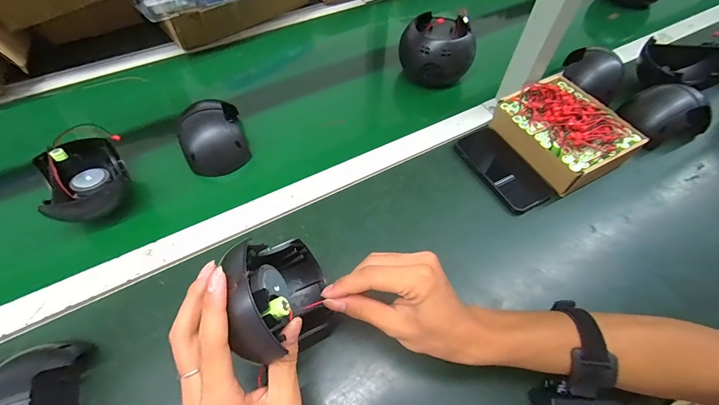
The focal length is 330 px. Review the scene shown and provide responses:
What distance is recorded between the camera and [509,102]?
504mm

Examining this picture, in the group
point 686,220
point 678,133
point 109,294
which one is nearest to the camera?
point 109,294

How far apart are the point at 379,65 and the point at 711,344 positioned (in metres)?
0.86

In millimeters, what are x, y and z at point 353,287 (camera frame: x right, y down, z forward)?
(-5, 71, 274)

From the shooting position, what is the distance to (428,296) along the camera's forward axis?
0.870ft

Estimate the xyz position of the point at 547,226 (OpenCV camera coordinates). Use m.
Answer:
(0.255, 0.032, 0.445)

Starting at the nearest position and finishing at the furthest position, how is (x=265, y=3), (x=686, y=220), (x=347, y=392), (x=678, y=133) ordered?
(x=347, y=392) → (x=686, y=220) → (x=678, y=133) → (x=265, y=3)

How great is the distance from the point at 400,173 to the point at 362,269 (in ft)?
0.77

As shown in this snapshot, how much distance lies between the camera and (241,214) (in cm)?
45.3

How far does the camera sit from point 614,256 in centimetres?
42.7

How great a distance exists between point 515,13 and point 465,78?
1.297ft

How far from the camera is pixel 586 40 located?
0.89 metres

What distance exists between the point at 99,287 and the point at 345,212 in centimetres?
31.2

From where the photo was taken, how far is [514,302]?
386mm

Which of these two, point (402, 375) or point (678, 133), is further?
point (678, 133)

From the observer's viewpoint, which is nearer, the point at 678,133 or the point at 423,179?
the point at 423,179

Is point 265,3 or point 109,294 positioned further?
point 265,3

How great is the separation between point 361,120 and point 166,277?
0.75 metres

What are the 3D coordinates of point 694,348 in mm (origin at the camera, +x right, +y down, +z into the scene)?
(294, 128, 288)

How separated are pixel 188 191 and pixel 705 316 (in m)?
1.01

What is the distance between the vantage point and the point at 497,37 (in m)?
1.19

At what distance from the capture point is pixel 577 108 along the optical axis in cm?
46.7

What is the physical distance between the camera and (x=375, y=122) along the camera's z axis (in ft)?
3.38
